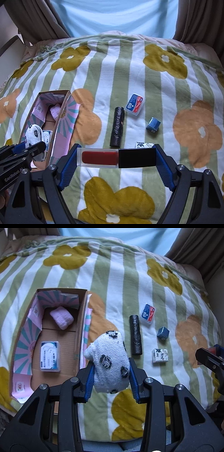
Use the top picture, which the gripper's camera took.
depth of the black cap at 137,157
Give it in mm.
Roughly 92 mm from the viewpoint.

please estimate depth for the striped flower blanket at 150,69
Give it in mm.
Its depth is about 430 mm.

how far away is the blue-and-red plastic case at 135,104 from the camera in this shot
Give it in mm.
Somewhere near 383 mm.

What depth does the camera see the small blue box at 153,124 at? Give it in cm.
Around 34.3 cm.

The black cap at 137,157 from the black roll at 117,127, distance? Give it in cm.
27.0 cm or so.

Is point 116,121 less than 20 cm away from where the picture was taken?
no

